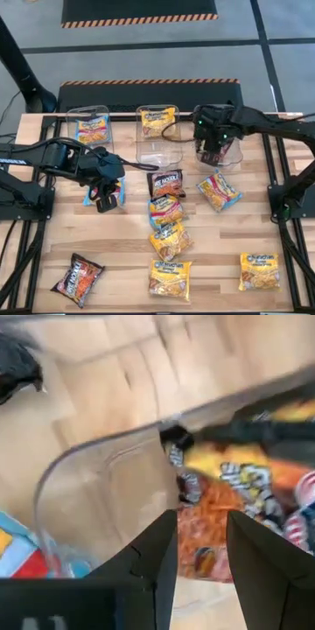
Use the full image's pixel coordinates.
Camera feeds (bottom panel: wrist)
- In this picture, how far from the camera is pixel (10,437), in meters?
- around 0.218m
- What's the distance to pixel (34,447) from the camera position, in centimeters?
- around 22.0cm
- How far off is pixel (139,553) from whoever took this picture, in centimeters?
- around 7.0cm
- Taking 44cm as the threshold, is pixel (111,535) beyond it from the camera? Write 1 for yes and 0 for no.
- 0
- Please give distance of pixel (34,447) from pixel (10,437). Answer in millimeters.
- around 18mm
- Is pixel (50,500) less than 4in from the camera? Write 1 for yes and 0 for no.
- 0
